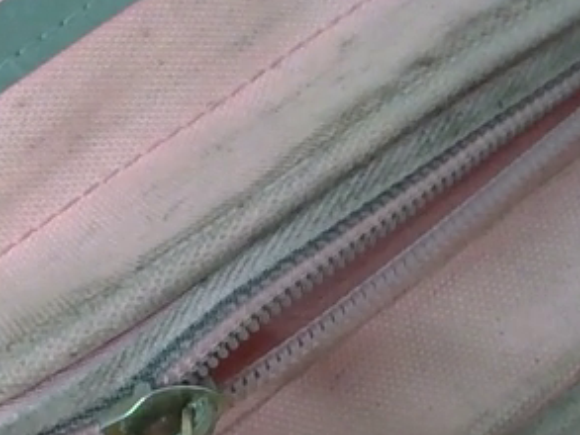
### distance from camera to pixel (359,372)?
136 millimeters.

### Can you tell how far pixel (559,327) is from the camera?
148 millimeters.

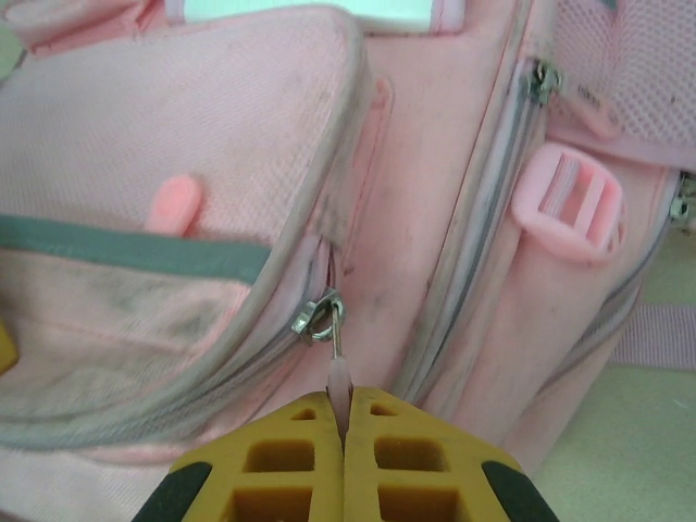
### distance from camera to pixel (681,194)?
156 millimeters.

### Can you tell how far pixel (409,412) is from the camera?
81 millimeters.

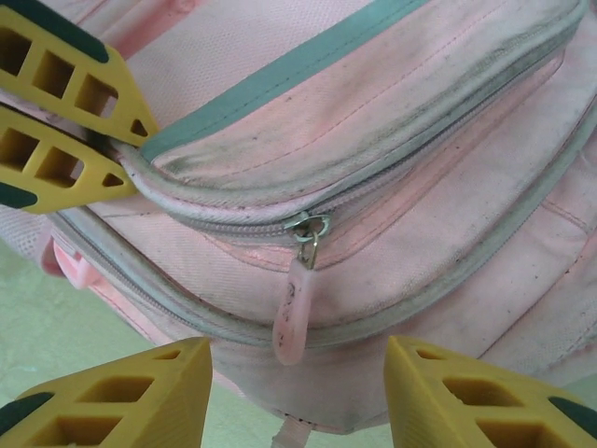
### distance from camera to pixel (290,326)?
101 millimeters.

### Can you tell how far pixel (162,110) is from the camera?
157 millimeters.

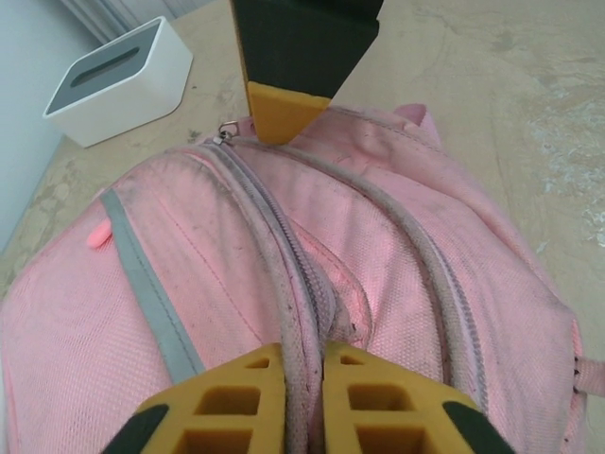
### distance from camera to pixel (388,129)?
179 millimeters.

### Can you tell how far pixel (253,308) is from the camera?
114 millimeters.

